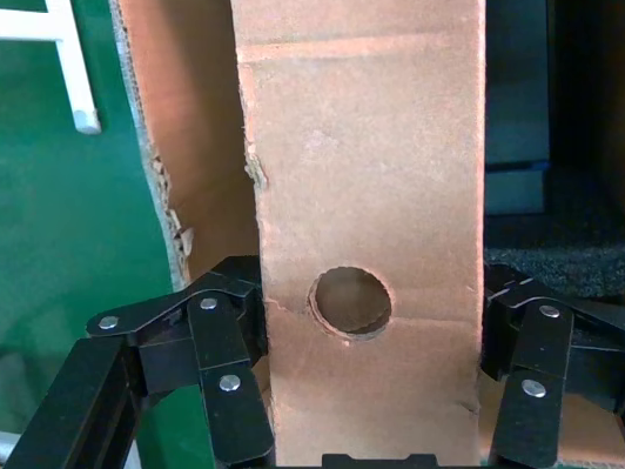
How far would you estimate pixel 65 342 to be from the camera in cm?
163.8

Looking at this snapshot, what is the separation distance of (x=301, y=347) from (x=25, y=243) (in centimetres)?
162.9

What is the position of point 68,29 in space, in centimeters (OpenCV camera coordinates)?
(-58.0, -48.7, 119.8)

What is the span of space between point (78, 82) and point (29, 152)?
27.9 cm

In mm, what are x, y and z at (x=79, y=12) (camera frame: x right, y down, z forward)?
(-552, -526, 1189)

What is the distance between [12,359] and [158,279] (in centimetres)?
75.0

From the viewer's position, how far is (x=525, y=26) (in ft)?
1.420

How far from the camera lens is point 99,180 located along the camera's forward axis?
135.2cm

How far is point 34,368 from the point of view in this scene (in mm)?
1732

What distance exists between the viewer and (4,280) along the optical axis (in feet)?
5.262

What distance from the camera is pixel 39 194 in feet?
4.694

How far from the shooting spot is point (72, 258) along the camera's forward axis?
148.5 cm

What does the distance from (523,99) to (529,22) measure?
0.064 meters

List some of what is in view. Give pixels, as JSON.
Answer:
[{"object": "small box", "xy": [363, 149]}]

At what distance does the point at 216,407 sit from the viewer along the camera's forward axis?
0.091m
